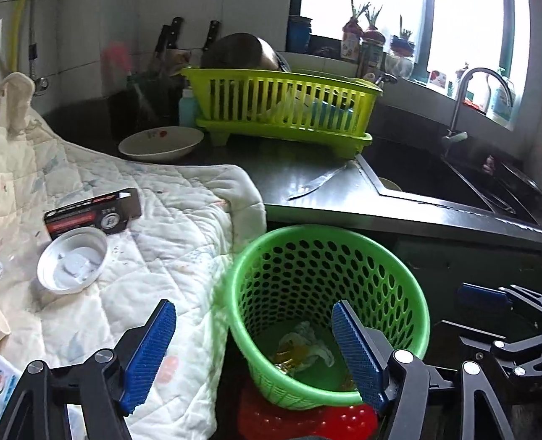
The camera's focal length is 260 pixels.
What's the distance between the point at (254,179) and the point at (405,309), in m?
About 0.321 meters.
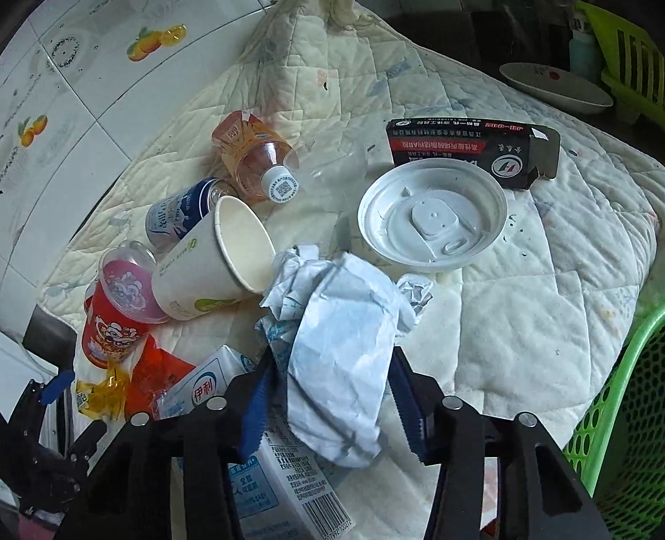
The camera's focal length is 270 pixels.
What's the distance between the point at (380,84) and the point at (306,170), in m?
About 0.183 meters.
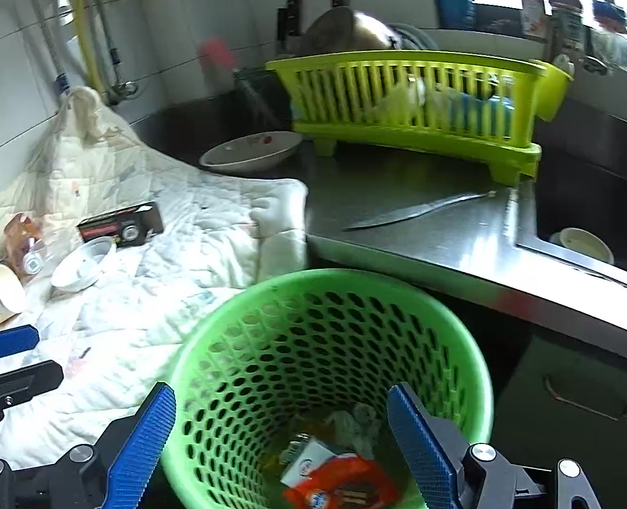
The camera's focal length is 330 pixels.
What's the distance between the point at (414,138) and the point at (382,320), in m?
About 0.268 meters.
